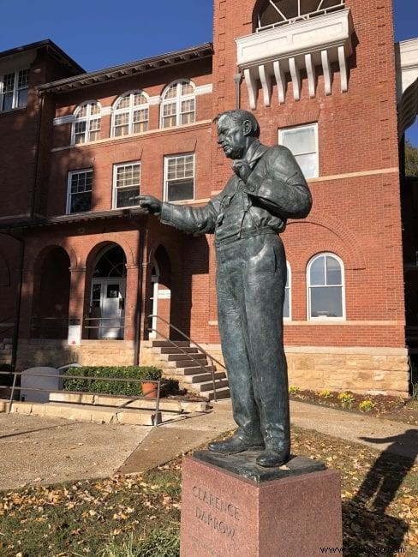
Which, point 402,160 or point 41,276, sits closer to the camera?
point 41,276

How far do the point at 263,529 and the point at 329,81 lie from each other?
1455cm

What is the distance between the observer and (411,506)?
193 inches

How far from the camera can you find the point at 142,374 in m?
12.1

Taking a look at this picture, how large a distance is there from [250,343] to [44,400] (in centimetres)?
1272

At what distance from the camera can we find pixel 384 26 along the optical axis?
13969mm

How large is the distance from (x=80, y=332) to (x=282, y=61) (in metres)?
11.0

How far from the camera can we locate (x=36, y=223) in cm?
1602

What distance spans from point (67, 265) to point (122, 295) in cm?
288

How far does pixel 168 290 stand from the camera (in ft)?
55.9

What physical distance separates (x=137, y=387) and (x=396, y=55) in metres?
12.9

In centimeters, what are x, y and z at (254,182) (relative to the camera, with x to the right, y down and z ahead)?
(30, -62, 294)

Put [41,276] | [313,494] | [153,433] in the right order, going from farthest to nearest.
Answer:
[41,276]
[153,433]
[313,494]

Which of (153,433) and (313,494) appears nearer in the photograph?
(313,494)

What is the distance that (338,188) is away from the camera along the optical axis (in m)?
13.9

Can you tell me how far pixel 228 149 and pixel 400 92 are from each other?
44.7ft

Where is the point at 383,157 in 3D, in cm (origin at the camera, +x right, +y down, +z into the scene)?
(516, -359, 1352)

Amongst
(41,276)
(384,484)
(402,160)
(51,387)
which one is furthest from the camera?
(402,160)

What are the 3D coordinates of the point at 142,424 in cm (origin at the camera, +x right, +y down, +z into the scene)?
(-128, 282, 881)

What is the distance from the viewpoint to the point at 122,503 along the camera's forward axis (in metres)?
4.75

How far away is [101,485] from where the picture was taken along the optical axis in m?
5.29

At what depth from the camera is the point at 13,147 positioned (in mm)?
20062
